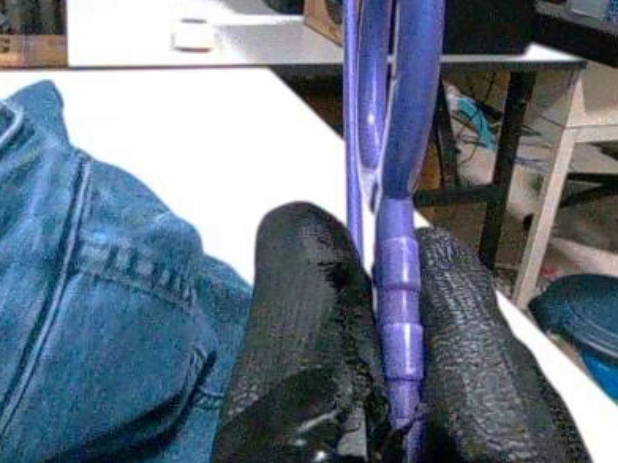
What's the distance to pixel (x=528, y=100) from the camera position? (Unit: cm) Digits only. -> 91.1
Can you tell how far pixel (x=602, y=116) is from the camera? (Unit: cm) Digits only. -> 93.0
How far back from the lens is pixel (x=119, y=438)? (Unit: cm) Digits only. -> 19.0
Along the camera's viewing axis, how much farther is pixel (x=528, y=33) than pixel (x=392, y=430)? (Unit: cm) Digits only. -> 80.0
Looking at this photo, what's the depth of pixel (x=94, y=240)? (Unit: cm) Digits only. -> 18.9
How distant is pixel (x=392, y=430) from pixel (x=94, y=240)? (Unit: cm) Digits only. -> 14.5
